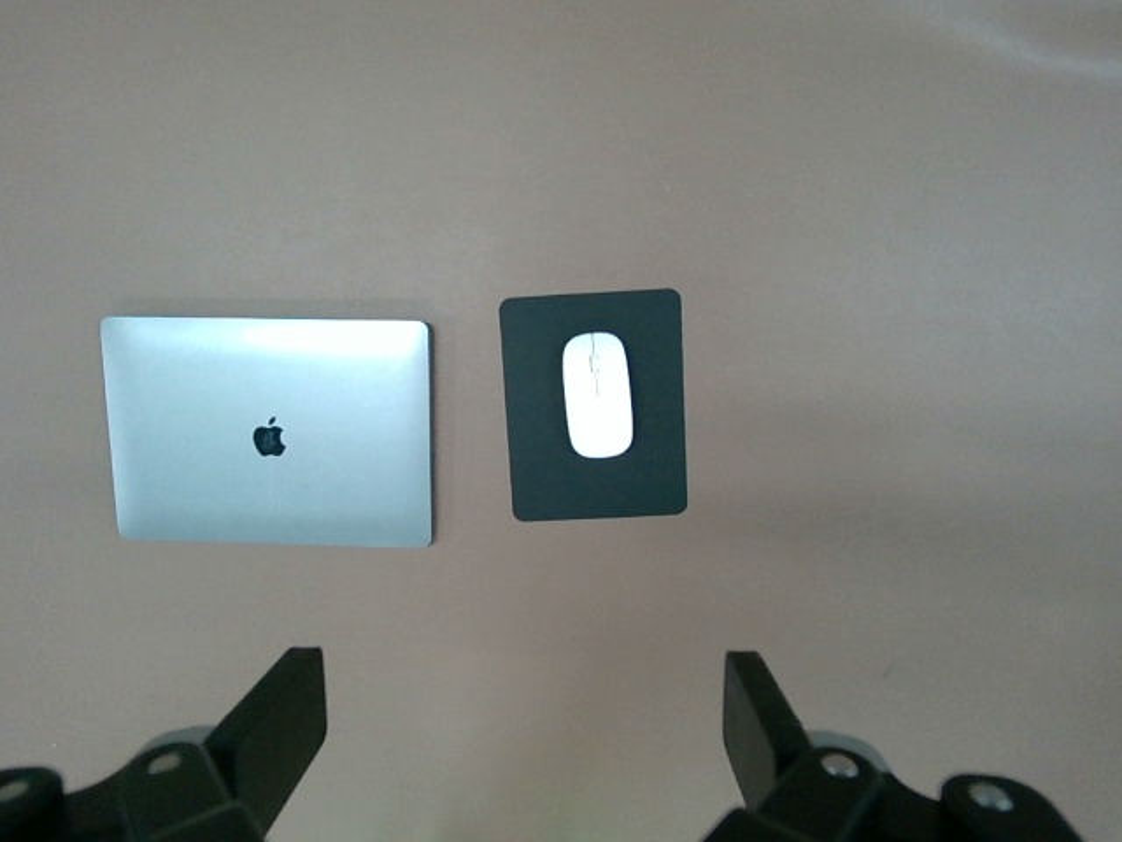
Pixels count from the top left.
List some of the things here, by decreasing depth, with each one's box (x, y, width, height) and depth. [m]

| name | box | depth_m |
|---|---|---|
| black mouse pad | [500, 289, 187, 232] | 0.641 |
| silver laptop | [102, 316, 331, 231] | 0.631 |
| white computer mouse | [563, 332, 70, 126] | 0.600 |

